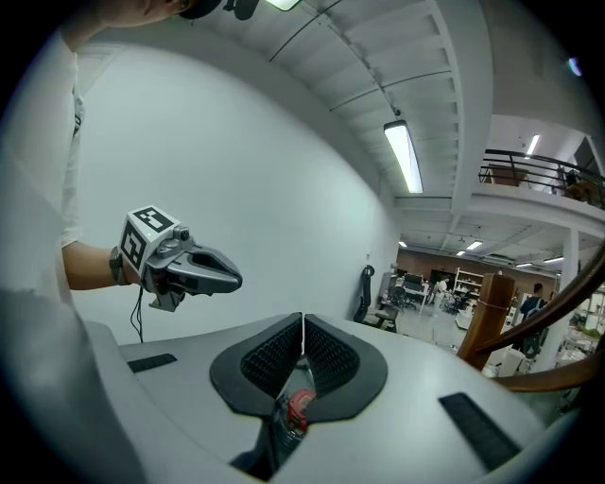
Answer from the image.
Input: Depth comparison between the point at 332,188 and the point at 213,330: which is farther? Reply in plain English.
Output: The more distant is the point at 332,188.
Input: How far back from the lens is the point at 364,159? (Unit: m) Reply in plain English.
Output: It's roughly 1.57 meters from the lens.
Input: Next, the distance between the point at 213,330 and the point at 188,333. (Unit: m) Reply in plain English.
Output: About 0.15 meters apart.
Input: Is it the point at 188,333 or the point at 424,153 that's closer to the camera? Reply in plain English.
Output: The point at 188,333, I think.
Input: Check which of the point at 374,266 and the point at 346,185 is farther from the camera. Reply in plain English.
Output: The point at 374,266 is further away.
